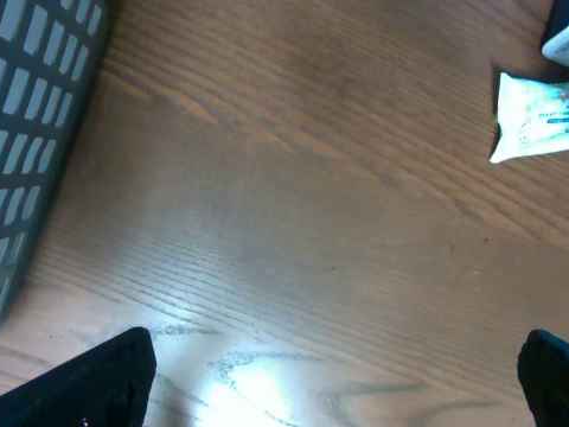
**left or right to line up w/ the packet at (541, 107)?**
Easy: right.

**How far forward must the end effector still travel before its fingertips draw even with the packet at (541, 107)?**
0.333 meters forward.

